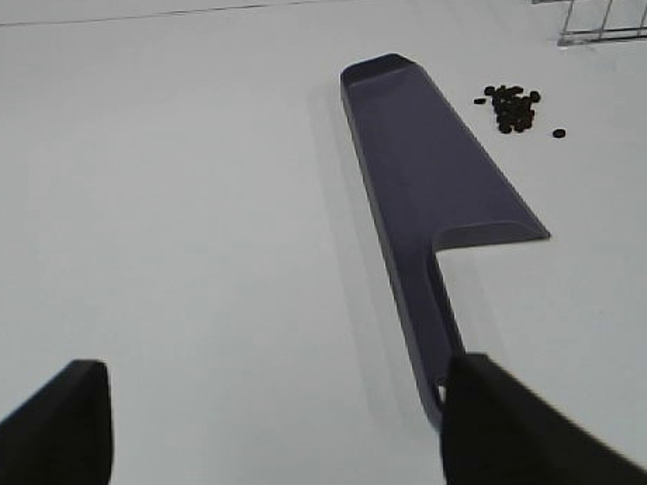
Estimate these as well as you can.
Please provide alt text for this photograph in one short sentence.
A dark, handled tool lies on a white surface near a scattering of small dark pieces and a wire rack.
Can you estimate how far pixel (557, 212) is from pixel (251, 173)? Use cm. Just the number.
22.4
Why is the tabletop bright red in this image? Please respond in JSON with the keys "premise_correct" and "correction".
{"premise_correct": false, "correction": "The tabletop is white, not bright red."}
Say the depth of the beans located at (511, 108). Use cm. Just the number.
58.1
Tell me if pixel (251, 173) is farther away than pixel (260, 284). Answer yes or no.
yes
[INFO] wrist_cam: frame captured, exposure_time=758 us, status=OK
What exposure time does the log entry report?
758 us
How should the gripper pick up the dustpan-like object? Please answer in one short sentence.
It should grasp the narrow handle firmly and keep the pan level while lifting.
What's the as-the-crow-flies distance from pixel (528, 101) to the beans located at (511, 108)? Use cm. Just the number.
1.8
